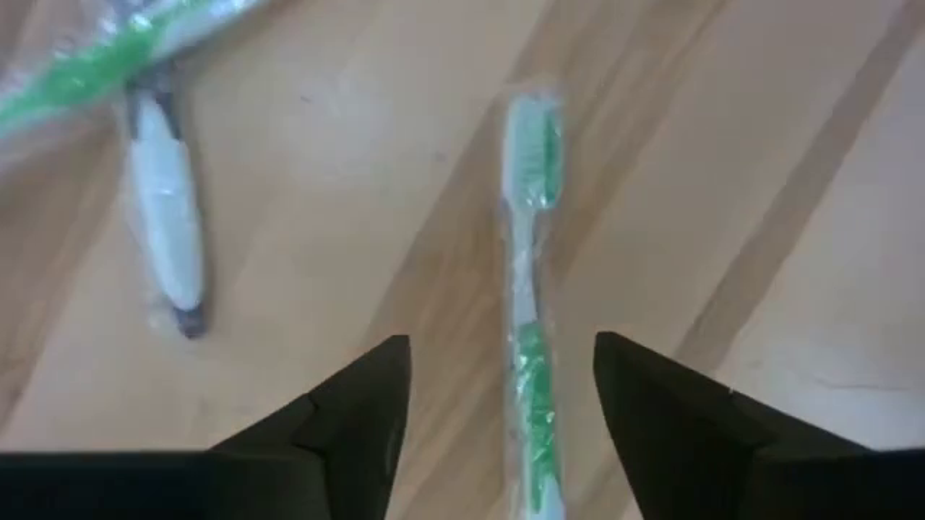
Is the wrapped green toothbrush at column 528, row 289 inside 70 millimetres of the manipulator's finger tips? yes
